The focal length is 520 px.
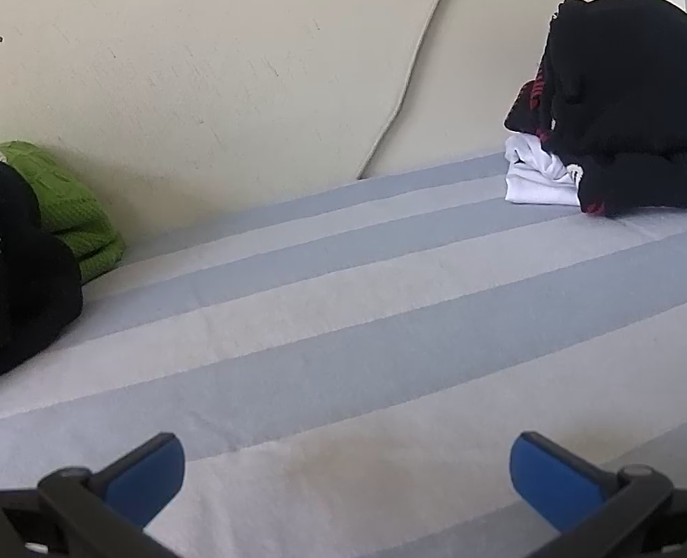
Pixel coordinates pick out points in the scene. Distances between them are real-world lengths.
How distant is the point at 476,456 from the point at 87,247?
0.340 meters

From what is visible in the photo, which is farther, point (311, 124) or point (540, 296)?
point (311, 124)

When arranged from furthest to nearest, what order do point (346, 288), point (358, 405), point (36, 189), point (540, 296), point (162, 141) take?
point (162, 141), point (36, 189), point (346, 288), point (540, 296), point (358, 405)

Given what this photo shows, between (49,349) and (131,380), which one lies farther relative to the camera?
(49,349)

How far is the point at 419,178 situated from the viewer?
1.387 feet

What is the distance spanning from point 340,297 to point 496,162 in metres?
0.243

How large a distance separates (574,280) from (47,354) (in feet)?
0.965

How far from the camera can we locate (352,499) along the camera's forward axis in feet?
0.509

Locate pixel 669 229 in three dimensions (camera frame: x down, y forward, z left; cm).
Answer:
(-3.3, 26.7, -19.2)

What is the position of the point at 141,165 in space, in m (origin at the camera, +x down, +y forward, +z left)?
(-0.100, 0.424, 0.175)

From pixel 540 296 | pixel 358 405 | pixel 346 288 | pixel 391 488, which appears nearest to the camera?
pixel 391 488

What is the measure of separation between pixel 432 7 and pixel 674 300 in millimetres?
339

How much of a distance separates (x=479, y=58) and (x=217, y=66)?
236mm

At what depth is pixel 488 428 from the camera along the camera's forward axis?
170 mm

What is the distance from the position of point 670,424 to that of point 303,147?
1.226ft

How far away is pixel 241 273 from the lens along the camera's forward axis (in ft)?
1.051

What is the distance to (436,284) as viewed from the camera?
0.259m

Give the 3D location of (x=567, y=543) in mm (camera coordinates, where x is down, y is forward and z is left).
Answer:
(40, 67, -34)

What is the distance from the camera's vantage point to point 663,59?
279 mm

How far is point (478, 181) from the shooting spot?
39.3 cm

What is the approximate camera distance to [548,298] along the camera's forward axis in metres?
0.229

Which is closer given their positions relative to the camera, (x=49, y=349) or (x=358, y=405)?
(x=358, y=405)

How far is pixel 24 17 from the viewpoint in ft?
1.108
